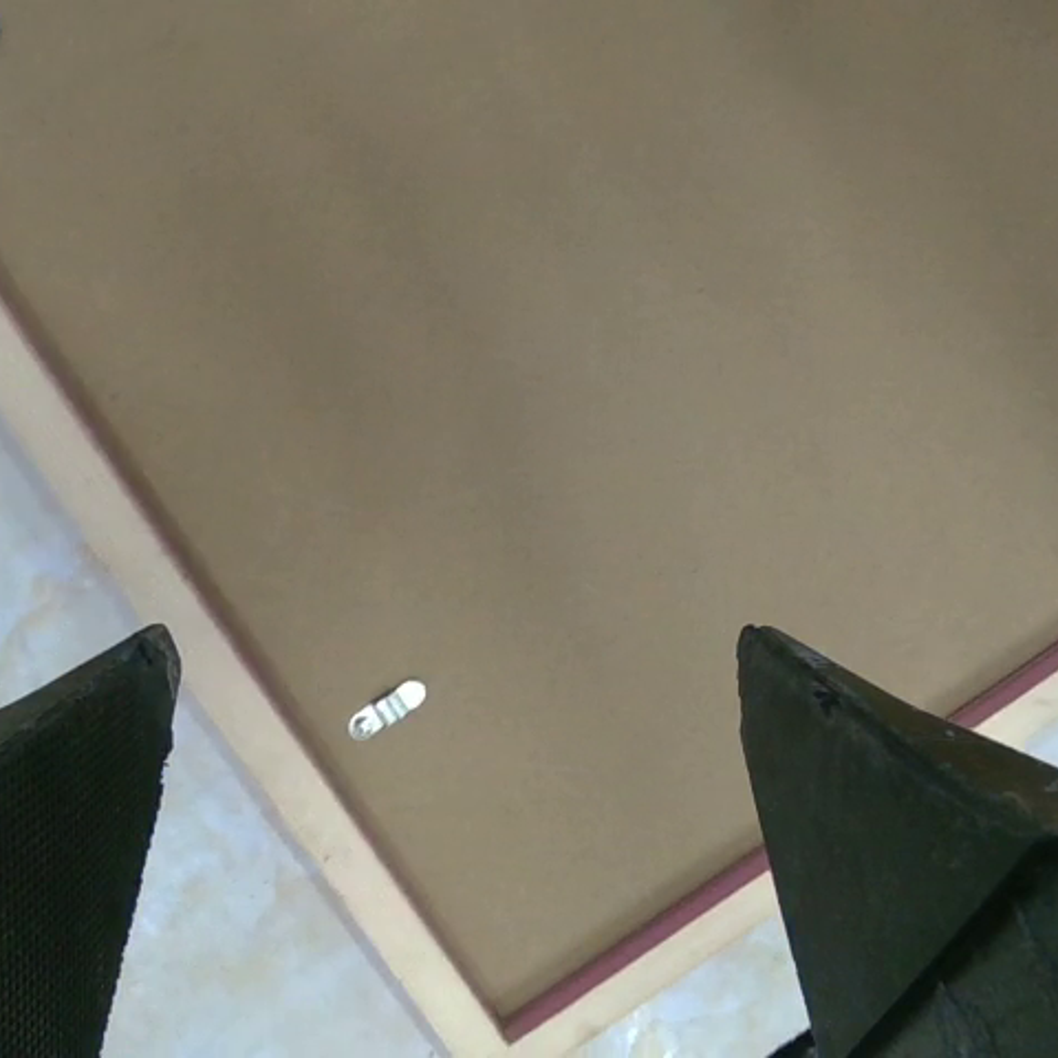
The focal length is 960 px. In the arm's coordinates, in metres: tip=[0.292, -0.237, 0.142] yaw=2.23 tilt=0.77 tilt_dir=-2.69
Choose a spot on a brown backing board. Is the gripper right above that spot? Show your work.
Brown backing board: at (549, 309)
Where the gripper would land: (372, 546)
Error right in the picture ≈ 0.051 m
Error up in the picture ≈ 0.067 m
Picture right, in the arm's axes = (cos(yaw), sin(yaw)) = (cos(2.23), sin(2.23)) = (-0.612, 0.790)
Picture up, in the arm's axes = (-sin(yaw), cos(yaw)) = (-0.790, -0.612)
Move = error right * picture right + error up * picture up = 0.051 * (-0.612, 0.790) + 0.067 * (-0.790, -0.612) = (-0.084, -0.001) m
Goal = tip + move = (0.292, -0.237) + (-0.084, -0.001) = (0.208, -0.238) m
Length of the move = sqrt((-0.084)^2 + (-0.001)^2) = 0.084 m
Lined up (within 0.02 m)? 0.084 >= 0.02, so no
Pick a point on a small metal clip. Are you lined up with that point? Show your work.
Small metal clip: at (400, 699)
Where the gripper would land: (372, 546)
Error right in the picture ≈ 0.008 m
Error up in the picture ≈ -0.045 m
Picture right, in the arm's axes = (cos(yaw), sin(yaw)) = (cos(2.23), sin(2.23)) = (-0.612, 0.790)
Picture up, in the arm's axes = (-sin(yaw), cos(yaw)) = (-0.790, -0.612)
Move = error right * picture right + error up * picture up = 0.008 * (-0.612, 0.790) + (-0.045) * (-0.790, -0.612) = (0.031, 0.034) m
Goal = tip + move = (0.292, -0.237) + (0.031, 0.034) = (0.323, -0.203) m
Length of the move = sqrt(0.031^2 + 0.034^2) = 0.046 m
Lined up (within 0.02 m)? 0.046 >= 0.02, so no
